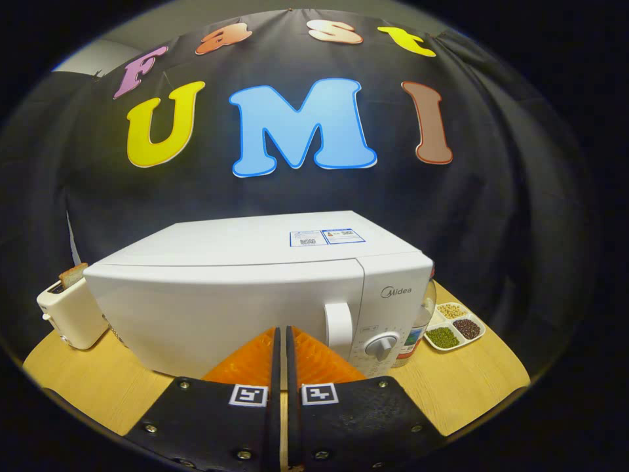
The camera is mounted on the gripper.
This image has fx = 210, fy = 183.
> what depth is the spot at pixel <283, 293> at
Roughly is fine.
Its depth is about 16 cm.
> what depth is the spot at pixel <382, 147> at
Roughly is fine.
Its depth is about 48 cm.
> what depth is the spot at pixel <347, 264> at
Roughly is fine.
Its depth is about 17 cm.
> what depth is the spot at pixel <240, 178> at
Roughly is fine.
Its depth is about 51 cm.
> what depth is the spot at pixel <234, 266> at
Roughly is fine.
Its depth is about 17 cm.
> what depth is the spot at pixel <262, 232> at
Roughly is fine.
Its depth is about 27 cm.
